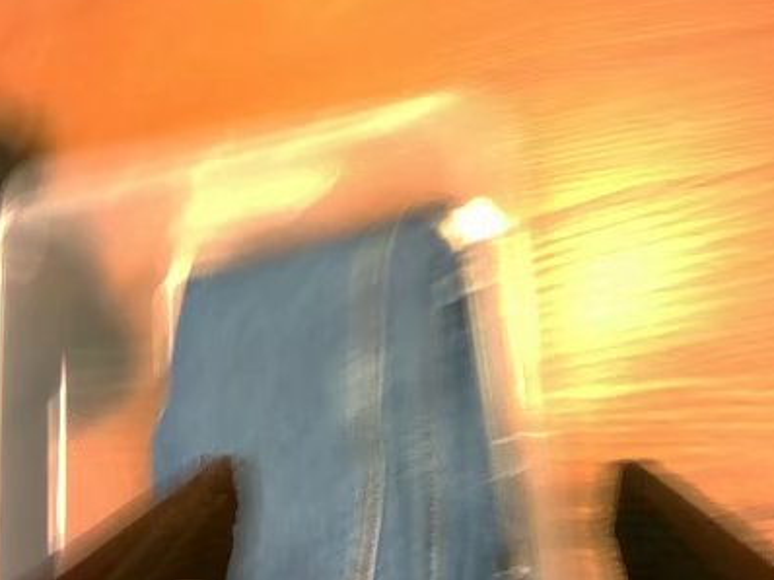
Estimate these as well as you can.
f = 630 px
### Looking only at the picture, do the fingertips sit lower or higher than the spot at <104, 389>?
lower

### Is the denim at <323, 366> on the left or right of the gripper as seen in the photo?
left

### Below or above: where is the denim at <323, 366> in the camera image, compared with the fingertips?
above

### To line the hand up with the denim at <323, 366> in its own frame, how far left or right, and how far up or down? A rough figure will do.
6 cm left, then 14 cm down

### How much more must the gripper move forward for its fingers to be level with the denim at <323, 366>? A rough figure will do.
23 cm

